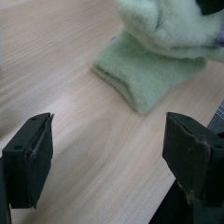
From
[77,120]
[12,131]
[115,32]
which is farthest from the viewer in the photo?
[115,32]

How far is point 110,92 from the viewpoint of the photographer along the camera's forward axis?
162 mm

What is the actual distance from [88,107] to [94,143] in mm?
28

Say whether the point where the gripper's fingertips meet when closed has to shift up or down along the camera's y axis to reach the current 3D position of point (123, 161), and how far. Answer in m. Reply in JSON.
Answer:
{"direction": "down", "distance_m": 0.026}

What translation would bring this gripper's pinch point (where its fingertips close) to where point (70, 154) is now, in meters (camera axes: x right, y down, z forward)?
(-0.025, 0.019, 0.013)

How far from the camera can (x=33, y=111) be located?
130 mm

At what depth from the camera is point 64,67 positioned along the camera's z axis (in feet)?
0.513

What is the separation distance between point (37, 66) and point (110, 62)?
0.187ft

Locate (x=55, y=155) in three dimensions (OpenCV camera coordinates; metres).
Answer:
(-0.035, 0.027, 0.123)

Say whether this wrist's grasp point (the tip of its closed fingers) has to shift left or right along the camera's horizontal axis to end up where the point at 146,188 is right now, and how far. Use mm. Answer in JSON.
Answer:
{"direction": "right", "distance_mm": 24}

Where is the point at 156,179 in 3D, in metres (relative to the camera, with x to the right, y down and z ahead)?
(0.030, 0.047, 0.142)

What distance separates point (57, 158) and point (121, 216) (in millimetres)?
52

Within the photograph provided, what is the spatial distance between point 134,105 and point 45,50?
83 millimetres

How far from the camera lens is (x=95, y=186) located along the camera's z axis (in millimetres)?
124

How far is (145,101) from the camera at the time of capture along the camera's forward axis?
16.0cm

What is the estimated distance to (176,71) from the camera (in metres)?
0.183

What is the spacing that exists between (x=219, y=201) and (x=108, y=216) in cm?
6.8

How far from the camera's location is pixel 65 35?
17.3cm

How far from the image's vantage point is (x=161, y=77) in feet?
0.572

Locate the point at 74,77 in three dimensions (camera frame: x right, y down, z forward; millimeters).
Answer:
(-30, -26, 156)

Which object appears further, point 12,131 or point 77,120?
point 77,120

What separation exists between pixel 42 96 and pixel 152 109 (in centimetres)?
8.8

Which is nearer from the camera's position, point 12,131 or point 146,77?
point 12,131

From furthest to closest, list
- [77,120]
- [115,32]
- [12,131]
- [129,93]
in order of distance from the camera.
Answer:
[115,32], [129,93], [77,120], [12,131]

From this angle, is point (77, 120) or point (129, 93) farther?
point (129, 93)

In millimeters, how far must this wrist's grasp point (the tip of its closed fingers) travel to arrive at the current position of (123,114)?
45

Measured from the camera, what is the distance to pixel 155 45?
0.134 m
